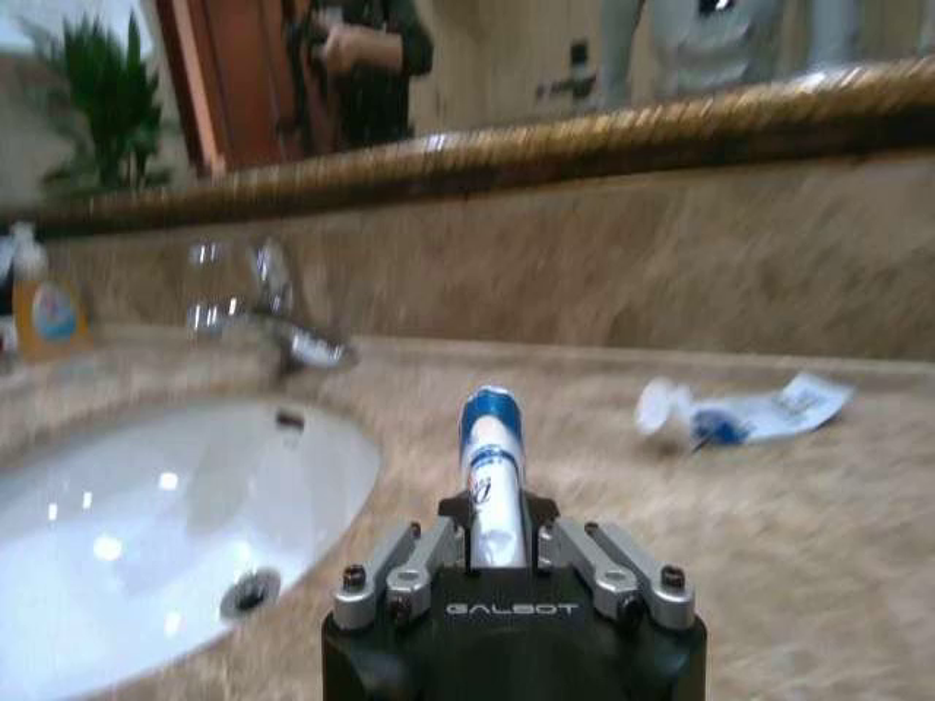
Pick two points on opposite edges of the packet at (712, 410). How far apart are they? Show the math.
Physical size ≈ 15.0 cm
Edges: (634, 413), (841, 407)
Size in the image = √((841 - 634)² + (413 - 407)²) = 207 px
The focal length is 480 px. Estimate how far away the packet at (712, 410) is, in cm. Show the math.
Depth = focal length · physical size / size in the image = 480 · 15.0 / 207 = 34.8 cm
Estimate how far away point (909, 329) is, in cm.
38.1
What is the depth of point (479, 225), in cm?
51.9
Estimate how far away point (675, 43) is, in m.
1.064
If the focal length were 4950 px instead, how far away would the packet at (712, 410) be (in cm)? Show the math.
Depth = focal length · physical size / size in the image = 4950 · 15.0 / 207 = 358.7 cm
